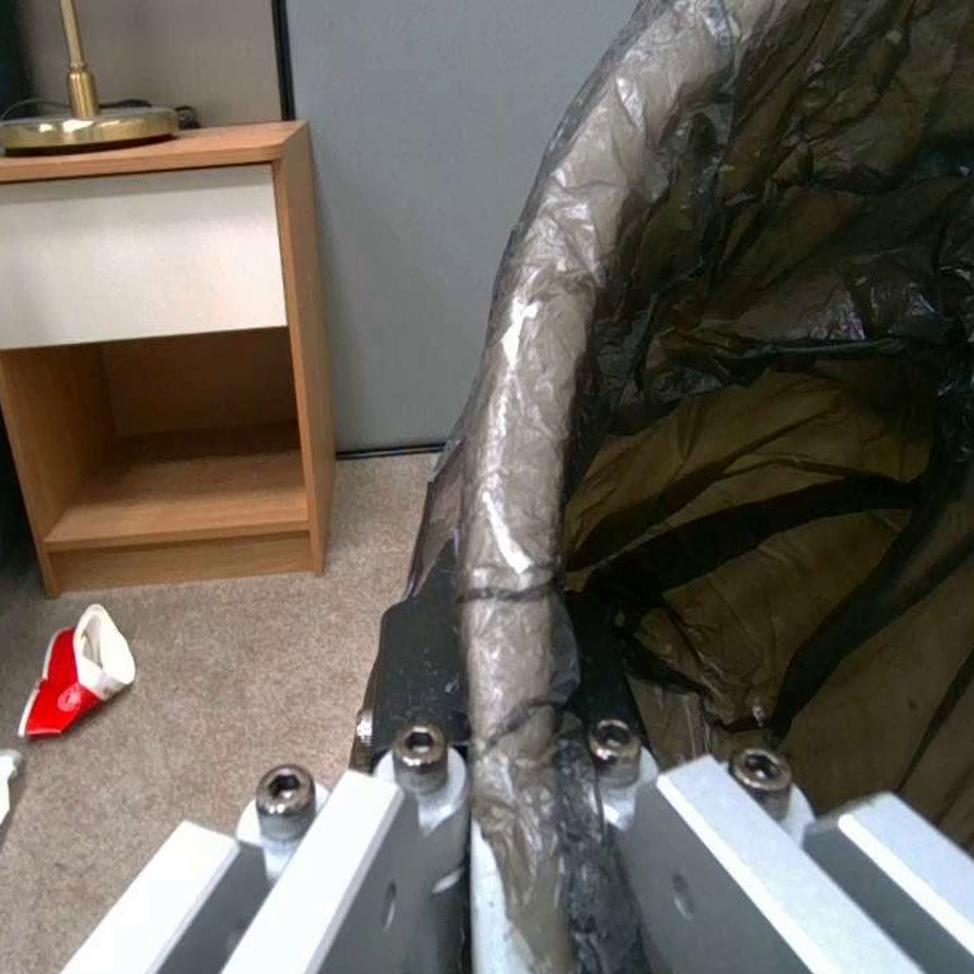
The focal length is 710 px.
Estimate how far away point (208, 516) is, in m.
1.018
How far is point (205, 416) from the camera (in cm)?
121.6
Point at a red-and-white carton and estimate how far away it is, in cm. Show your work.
Position in the image: (78, 674)
Endpoints: (47, 650), (91, 712)
Size in the image = sqrt((91 - 47)**2 + (712 - 650)**2) = 76 px
Physical size ~ 9.2 cm
Distance from the camera = focal length * physical size / size in the image = 710 * 9.2 / 76 = 85.9 cm
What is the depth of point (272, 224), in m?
0.830
